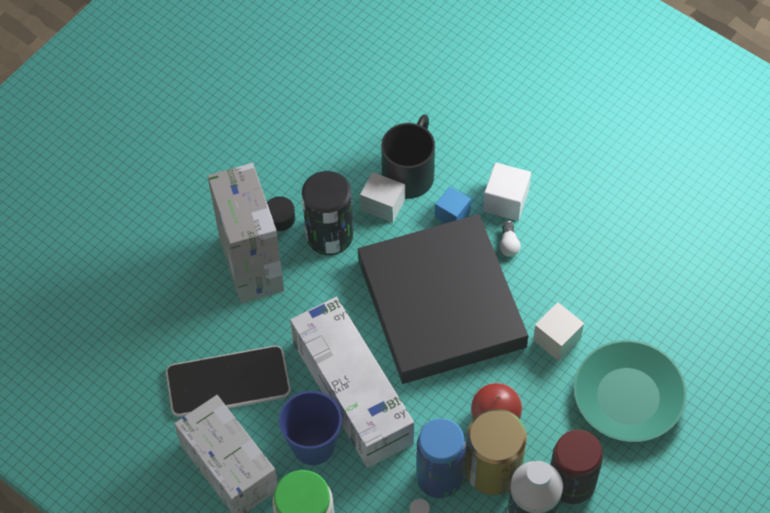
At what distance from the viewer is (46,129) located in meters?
2.436

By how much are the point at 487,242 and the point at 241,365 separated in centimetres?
37.2

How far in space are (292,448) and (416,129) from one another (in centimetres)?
49.6

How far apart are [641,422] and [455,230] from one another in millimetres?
362

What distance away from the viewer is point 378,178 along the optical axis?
2.338 meters

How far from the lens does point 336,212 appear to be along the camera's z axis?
2.228 m

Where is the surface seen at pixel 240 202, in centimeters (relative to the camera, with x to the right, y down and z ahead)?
(-18.7, -7.0, 217.9)

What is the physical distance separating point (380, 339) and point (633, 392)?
13.48 inches

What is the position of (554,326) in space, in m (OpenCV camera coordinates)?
(0.223, 0.092, 2.219)

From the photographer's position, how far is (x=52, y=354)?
2257mm

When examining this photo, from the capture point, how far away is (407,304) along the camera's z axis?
2247 mm

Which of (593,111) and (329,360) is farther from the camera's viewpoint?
(593,111)

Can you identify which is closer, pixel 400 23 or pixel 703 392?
pixel 703 392

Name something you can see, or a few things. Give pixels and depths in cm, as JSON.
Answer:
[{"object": "block", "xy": [452, 206], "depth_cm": 232.3}, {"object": "can", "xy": [494, 450], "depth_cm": 206.4}]

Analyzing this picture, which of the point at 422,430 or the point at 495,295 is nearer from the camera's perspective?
the point at 422,430

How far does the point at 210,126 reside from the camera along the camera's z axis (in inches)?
95.89

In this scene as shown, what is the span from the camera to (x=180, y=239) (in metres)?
2.343

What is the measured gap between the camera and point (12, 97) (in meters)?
2.464
